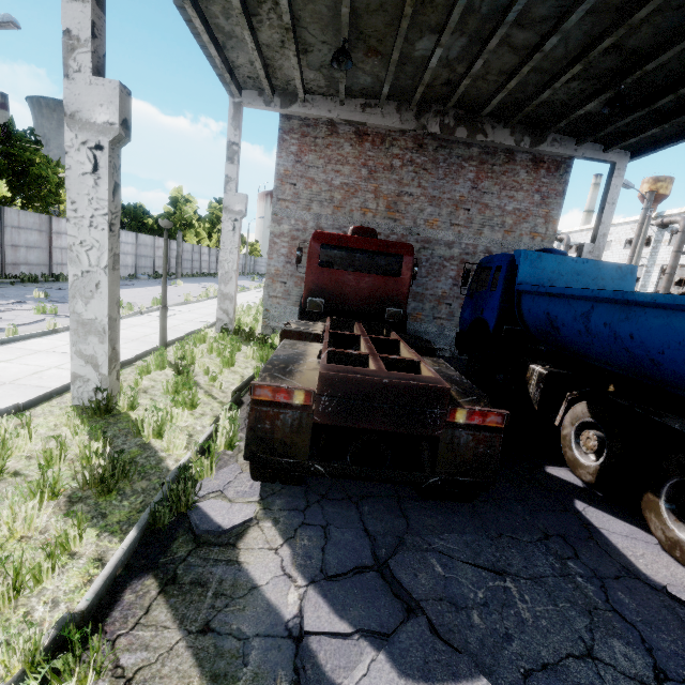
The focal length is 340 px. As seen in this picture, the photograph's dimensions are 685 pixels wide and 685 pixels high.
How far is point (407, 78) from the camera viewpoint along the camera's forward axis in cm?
991

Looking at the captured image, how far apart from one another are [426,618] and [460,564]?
71 cm

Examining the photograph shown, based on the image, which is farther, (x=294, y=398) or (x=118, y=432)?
(x=118, y=432)

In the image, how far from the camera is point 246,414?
20.1ft

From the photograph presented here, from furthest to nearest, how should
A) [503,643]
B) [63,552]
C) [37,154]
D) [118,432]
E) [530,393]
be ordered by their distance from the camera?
[37,154]
[530,393]
[118,432]
[63,552]
[503,643]

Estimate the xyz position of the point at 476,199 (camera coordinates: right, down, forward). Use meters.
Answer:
(4.91, -5.23, 12.53)

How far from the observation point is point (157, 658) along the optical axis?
90.8 inches

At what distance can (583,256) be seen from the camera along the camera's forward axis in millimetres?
12281

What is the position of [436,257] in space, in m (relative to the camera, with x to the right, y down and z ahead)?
(3.53, -3.21, 12.91)

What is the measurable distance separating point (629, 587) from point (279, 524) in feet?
11.8

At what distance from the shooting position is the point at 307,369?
4320mm

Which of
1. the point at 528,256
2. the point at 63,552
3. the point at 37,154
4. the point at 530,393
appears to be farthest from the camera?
the point at 37,154

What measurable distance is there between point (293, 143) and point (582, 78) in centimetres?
850

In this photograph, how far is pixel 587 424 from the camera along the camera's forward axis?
18.2 feet

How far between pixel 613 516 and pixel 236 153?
42.9 ft

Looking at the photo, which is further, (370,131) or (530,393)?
(370,131)

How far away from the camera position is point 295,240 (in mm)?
12664

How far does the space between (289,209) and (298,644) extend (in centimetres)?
1229

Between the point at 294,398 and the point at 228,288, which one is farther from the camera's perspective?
the point at 228,288

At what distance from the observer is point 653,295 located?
449 cm

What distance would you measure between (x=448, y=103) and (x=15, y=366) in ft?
43.2

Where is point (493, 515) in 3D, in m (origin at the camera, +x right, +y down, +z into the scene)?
(1.89, 2.15, 4.27)

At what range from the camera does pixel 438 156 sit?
40.1 ft
